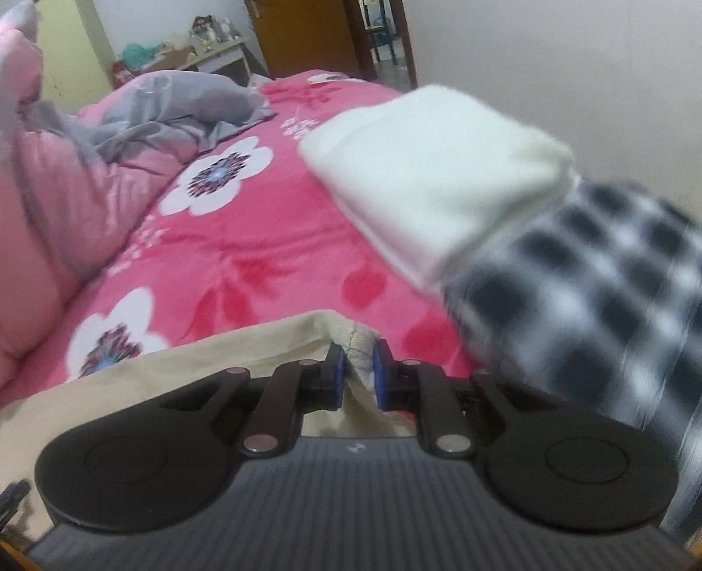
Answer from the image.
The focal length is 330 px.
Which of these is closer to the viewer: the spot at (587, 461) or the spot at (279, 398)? the spot at (587, 461)
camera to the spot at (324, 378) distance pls ~95 millimeters
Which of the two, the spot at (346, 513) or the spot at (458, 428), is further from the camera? the spot at (458, 428)
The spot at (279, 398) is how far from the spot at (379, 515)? ~43 millimeters
